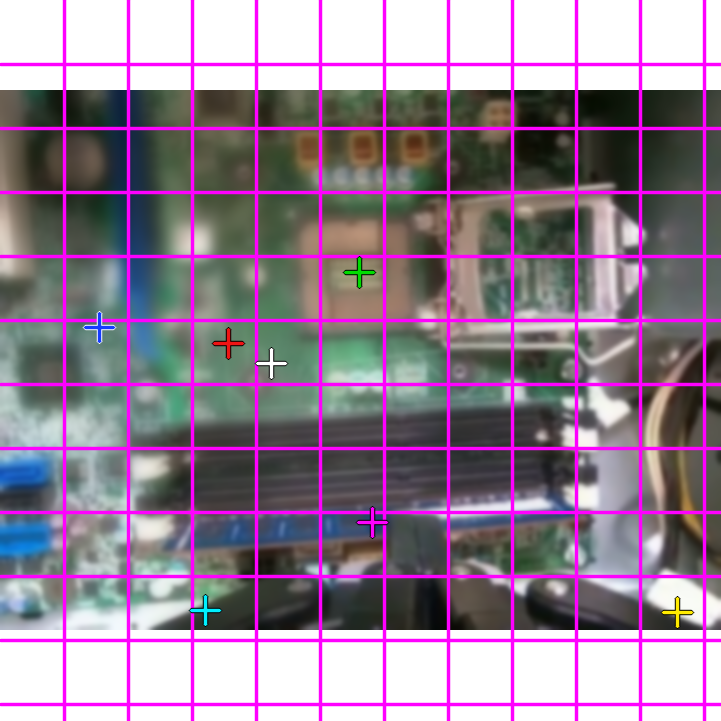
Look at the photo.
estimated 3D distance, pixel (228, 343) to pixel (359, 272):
5 cm
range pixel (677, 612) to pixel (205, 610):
17 cm
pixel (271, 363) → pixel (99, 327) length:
6 cm
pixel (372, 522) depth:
19 cm
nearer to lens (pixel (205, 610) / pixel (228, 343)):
pixel (205, 610)
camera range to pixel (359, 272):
20 cm
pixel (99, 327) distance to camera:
20 cm
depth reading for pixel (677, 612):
19 cm
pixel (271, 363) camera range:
21 cm
